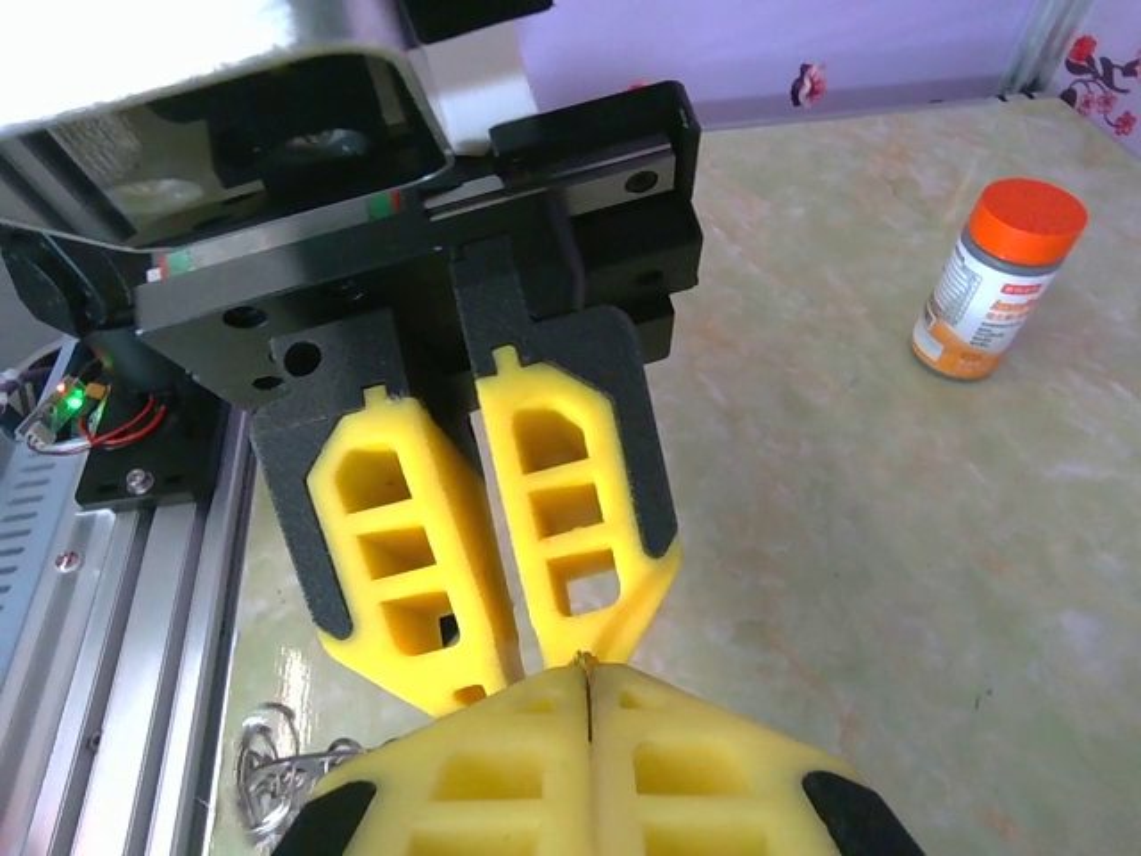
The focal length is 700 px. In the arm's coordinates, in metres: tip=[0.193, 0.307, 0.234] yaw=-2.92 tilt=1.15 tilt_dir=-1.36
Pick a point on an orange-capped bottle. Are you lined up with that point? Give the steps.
Orange-capped bottle: at (1024, 227)
Going straight down, the gripper lands: below the image
Error right in the image ≈ 0.228 m
Error up in the image ≈ 0.266 m
Image right, in the arm's axes = (cos(yaw), sin(yaw)) = (cos(-2.92), sin(-2.92)) = (-0.976, -0.220)
Image up, in the arm's axes = (-sin(yaw), cos(yaw)) = (0.220, -0.976)
Move = error right · image right + error up · image up = 0.228 · (-0.976, -0.220) + 0.266 · (0.220, -0.976) = (-0.164, -0.310) m
Goal = tip + move = (0.193, 0.307) + (-0.164, -0.310) = (0.029, -0.003) m
Length of the move = √((-0.164)² + (-0.310)²) = 0.351 m
Lined up (within 0.02 m)? 0.351 ≥ 0.02, so no
